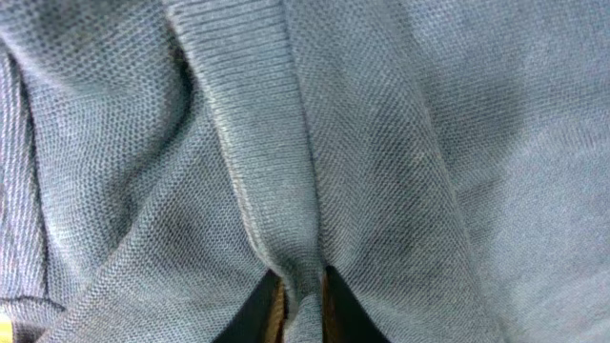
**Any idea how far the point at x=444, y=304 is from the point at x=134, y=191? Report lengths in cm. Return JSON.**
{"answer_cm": 10.6}

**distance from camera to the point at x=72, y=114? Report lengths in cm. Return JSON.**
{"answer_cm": 7.0}

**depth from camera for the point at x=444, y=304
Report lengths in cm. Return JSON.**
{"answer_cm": 10.9}

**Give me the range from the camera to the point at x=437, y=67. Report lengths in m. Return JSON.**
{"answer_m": 0.082}

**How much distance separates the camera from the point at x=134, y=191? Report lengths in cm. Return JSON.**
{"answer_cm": 8.1}

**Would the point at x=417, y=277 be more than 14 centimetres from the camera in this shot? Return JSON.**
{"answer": false}

